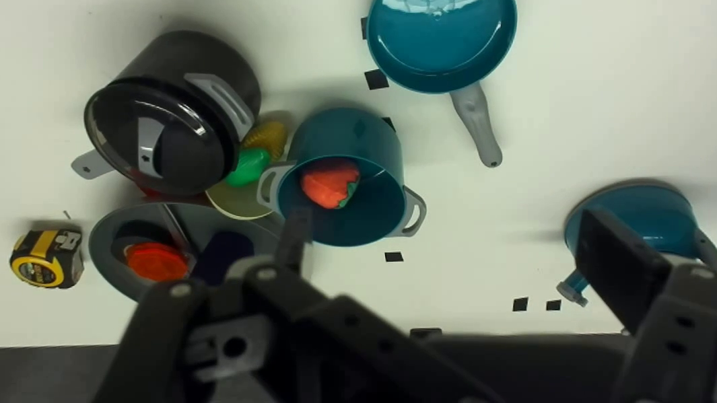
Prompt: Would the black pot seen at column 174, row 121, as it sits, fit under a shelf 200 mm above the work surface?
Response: Yep.

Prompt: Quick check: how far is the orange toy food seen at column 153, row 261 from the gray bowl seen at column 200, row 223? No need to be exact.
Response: Around 70 mm.

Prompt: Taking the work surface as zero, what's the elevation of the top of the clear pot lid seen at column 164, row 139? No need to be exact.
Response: Its top is 103 mm up.

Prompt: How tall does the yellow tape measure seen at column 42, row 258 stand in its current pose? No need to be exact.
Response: I'd say 50 mm.

